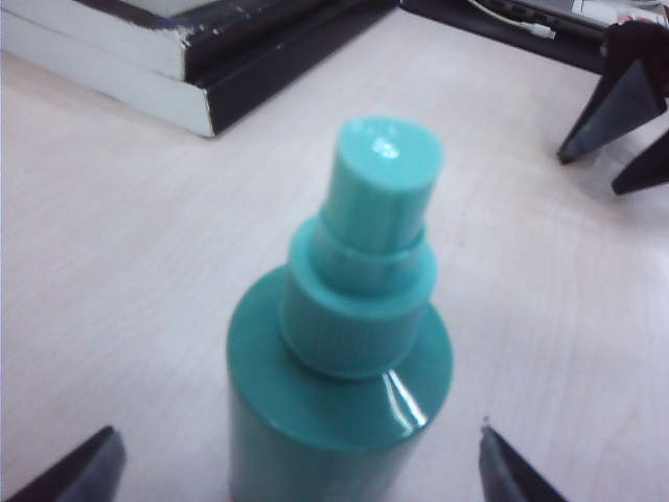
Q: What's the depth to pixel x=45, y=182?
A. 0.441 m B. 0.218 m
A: B. 0.218 m
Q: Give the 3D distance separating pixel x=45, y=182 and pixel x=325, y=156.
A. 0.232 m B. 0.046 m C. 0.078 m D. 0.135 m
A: D. 0.135 m
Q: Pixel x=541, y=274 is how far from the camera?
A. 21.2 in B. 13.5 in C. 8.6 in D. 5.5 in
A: C. 8.6 in
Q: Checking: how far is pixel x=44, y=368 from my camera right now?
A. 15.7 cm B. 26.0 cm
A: A. 15.7 cm
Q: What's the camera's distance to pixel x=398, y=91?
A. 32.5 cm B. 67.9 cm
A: A. 32.5 cm
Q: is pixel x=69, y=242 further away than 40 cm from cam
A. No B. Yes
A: A. No
